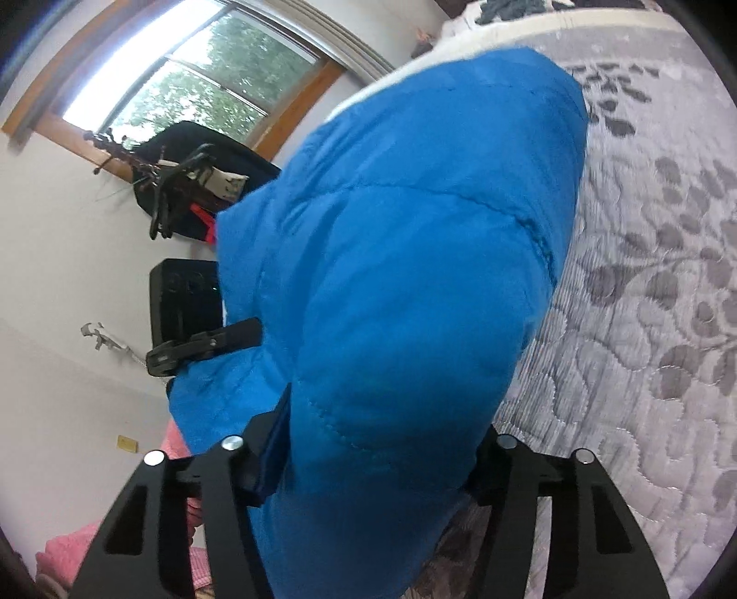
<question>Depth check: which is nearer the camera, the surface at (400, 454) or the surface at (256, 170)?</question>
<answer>surface at (400, 454)</answer>
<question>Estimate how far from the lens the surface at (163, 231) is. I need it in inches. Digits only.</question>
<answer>36.7</answer>
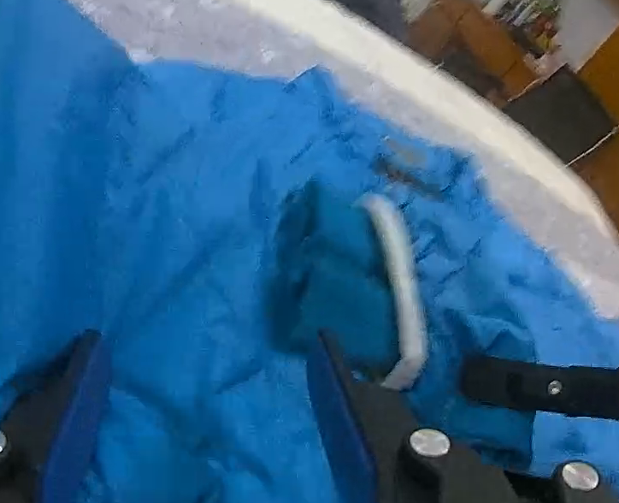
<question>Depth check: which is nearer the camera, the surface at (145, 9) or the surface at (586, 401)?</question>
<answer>surface at (586, 401)</answer>
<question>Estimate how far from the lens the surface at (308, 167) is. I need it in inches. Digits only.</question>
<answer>10.6</answer>
